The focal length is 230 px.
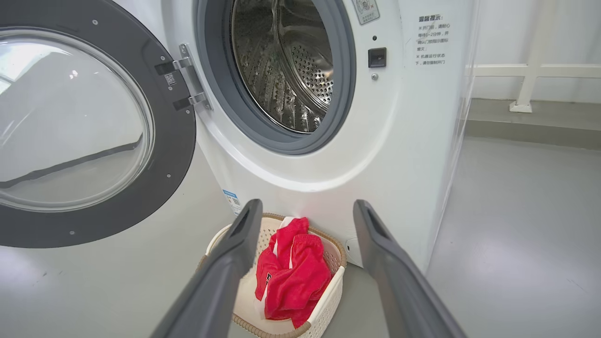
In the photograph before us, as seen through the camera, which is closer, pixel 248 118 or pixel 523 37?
pixel 248 118

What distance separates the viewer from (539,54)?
772mm

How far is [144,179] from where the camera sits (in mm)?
490

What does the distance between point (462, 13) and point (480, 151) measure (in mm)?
848

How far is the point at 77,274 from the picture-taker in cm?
74.6

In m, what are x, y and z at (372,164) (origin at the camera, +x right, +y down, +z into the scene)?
(0.114, -0.006, 0.356)

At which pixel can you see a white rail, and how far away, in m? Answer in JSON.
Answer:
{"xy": [530, 71], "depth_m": 0.810}

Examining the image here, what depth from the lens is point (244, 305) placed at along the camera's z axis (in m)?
0.519

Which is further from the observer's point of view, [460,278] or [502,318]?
[460,278]

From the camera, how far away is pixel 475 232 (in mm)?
586

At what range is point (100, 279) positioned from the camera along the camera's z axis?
0.704 meters

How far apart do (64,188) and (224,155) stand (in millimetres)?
315

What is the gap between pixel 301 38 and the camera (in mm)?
671

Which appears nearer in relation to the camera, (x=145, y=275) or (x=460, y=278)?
(x=460, y=278)

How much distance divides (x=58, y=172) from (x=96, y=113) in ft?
0.404

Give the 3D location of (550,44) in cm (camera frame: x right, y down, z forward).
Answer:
(91.8, -45.0, 77.7)

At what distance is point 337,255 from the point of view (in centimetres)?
45.2

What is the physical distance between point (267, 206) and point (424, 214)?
38.9 centimetres
